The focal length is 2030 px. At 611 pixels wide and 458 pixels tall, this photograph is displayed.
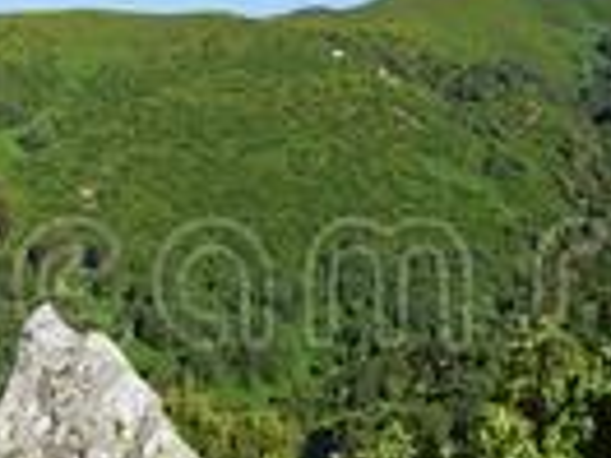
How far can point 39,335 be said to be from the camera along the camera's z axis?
52.9 feet

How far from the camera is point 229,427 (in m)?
41.2

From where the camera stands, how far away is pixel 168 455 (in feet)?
49.6

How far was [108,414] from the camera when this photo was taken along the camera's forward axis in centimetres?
1528

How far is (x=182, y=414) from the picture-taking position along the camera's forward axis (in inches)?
1674

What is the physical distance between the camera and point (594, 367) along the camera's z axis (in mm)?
29012

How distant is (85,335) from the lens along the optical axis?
53.3 ft
